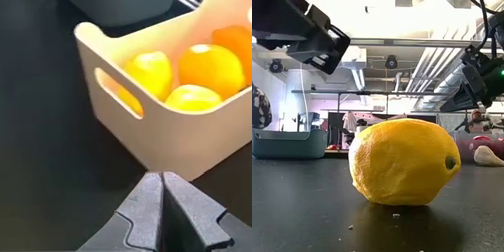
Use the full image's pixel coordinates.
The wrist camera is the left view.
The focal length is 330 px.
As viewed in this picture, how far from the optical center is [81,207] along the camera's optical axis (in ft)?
0.772

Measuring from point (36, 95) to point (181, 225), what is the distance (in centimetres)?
27.5

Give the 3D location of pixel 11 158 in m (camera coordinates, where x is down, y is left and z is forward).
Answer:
(0.027, 0.093, 0.267)

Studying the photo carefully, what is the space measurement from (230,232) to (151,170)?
0.191 meters

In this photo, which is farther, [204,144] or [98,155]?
[98,155]

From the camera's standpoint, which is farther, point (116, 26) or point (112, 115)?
point (116, 26)

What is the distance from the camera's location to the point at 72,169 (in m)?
0.260

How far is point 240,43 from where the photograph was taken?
309 millimetres

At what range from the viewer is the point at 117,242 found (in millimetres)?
61

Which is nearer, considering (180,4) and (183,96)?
(183,96)

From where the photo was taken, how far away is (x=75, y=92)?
0.329m

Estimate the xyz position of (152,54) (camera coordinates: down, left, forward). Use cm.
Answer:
(-6.4, -2.4, 29.3)

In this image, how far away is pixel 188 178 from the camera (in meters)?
0.248

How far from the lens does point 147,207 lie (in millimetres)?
76

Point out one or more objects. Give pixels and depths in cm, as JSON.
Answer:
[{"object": "white basket", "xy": [210, 149], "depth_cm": 23.1}]

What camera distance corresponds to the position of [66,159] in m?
0.266

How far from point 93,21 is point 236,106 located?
0.941ft

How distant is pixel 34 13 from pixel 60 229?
1.099 ft
